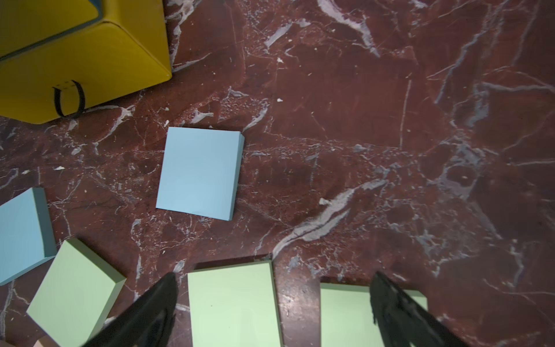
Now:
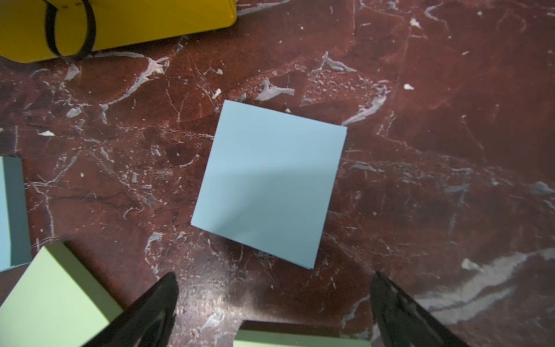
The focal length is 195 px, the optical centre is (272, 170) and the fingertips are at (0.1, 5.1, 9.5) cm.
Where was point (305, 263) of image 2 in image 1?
[224, 218]
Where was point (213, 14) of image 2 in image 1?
[155, 75]
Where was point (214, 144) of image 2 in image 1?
[164, 155]
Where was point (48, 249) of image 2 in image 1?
[68, 241]
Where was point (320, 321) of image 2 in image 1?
[242, 253]
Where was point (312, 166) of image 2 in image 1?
[223, 158]
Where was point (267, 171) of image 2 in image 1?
[197, 166]
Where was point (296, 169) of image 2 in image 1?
[214, 162]
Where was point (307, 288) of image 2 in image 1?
[232, 234]
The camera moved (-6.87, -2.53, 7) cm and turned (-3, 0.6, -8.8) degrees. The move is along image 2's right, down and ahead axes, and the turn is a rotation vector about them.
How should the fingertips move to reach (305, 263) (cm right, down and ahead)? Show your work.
In image 1: (224, 218)
Lens distortion: small
With the camera's turn undone = (224, 218) rotated by (3, -0.6, 8.8) degrees = (216, 199)
Parallax in x = 216 - 305 = -89 px
Pixels from centre = 216 - 272 = -56 px
Depth = (focal length * move right - pixels from centre * move ahead) / parallax = (195 * (-6.87) - (-56) * 7) / (-89) = (-1339.65 - (-392)) / (-89) = -947.65 / (-89) = 10.6 cm
Right of the camera ~ 1.8 cm
Down from the camera ~ 4.8 cm
Offset = (right, down, depth) - fingertips = (1.8, 4.8, 10.6) - (0.1, 5.1, 9.5) = (1.7, -0.3, 1.1) cm
Would closing now pinch that exact spot? maybe
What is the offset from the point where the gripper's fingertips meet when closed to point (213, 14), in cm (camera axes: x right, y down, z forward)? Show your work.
In image 1: (155, 75)
Lens distortion: small
With the camera's turn undone = (155, 75) rotated by (3, -0.6, 8.8) degrees = (166, 44)
Parallax in x = 166 - 213 = -47 px
Pixels from centre = 166 - 272 = -106 px
Depth = (focal length * move right - pixels from centre * move ahead) / parallax = (195 * (-6.87) - (-106) * 7) / (-47) = (-1339.65 - (-742)) / (-47) = -597.65 / (-47) = 12.7 cm
Right of the camera ~ -3.9 cm
Down from the camera ~ -9.5 cm
Offset = (right, down, depth) - fingertips = (-3.9, -9.5, 12.7) - (0.1, 5.1, 9.5) = (-4.0, -14.6, 3.2) cm
Would closing now pinch that exact spot? no
